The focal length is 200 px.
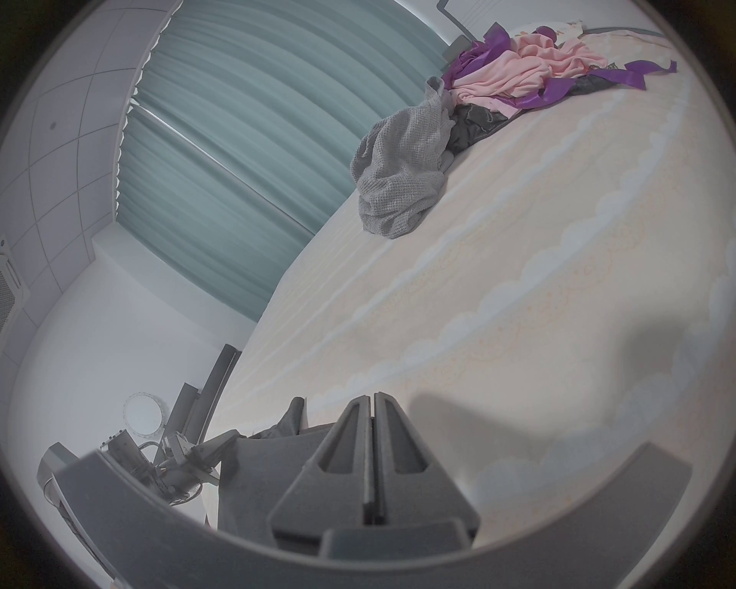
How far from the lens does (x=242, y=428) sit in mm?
302

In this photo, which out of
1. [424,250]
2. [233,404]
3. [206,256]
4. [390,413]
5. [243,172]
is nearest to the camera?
[390,413]

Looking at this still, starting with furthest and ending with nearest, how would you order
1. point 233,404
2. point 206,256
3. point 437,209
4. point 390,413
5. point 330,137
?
1. point 206,256
2. point 330,137
3. point 233,404
4. point 437,209
5. point 390,413

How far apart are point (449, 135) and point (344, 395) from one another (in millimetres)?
314

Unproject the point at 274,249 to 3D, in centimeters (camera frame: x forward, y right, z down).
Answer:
(170.5, -86.0, -41.8)

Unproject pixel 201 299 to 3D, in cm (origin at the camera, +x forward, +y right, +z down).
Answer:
(201.2, -204.8, 5.0)

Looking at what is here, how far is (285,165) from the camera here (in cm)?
122.6

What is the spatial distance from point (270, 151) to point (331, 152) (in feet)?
1.497

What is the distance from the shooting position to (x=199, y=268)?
1858 millimetres

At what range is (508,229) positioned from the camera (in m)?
0.108

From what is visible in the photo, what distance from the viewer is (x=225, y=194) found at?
4.414 feet

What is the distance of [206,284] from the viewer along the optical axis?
202.1 cm

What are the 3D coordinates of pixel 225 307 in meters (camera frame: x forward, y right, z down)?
(2.209, -1.818, 0.155)

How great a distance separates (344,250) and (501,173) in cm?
30.2

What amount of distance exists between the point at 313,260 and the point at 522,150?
0.631 m

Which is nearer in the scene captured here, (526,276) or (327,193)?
(526,276)

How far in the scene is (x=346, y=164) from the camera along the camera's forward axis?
1.218 meters

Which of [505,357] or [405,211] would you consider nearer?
[505,357]

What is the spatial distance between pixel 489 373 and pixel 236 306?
2.795 m

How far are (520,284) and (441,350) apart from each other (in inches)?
2.16

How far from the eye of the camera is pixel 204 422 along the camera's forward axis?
141.3 cm

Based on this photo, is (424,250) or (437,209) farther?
(437,209)

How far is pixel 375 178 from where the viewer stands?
0.196 metres
